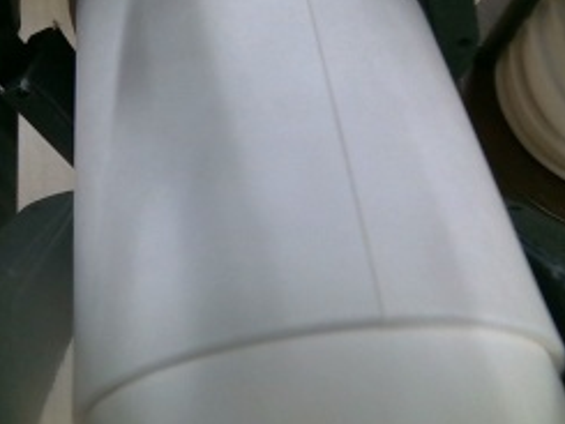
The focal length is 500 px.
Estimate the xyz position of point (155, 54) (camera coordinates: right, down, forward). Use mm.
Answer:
(-17, -21, 65)

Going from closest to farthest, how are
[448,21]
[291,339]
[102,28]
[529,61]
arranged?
1. [291,339]
2. [102,28]
3. [448,21]
4. [529,61]

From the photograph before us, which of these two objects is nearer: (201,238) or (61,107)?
(201,238)

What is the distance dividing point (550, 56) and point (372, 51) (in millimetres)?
94

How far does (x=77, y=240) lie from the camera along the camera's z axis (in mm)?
66

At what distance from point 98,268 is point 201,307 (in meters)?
0.017

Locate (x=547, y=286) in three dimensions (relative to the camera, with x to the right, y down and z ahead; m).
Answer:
(0.035, 0.010, 0.072)

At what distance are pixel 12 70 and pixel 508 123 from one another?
0.472ft

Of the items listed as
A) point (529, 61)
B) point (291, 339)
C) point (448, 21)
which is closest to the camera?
point (291, 339)

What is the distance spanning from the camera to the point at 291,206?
0.055 m

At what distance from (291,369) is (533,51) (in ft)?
0.432

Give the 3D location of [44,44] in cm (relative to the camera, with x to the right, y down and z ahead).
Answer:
(-5.0, -3.6, 10.0)

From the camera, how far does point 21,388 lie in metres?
0.062

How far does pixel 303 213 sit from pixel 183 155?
1.6 centimetres

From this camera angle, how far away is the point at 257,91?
60 mm

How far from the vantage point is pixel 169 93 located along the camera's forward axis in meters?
0.062

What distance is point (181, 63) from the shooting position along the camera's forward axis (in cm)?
6.3

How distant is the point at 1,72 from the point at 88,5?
0.101 ft

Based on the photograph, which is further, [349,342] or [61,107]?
[61,107]

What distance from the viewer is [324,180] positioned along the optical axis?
0.056 m

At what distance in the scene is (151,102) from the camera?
63 mm

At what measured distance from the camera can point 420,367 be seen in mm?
50

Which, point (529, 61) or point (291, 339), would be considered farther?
point (529, 61)
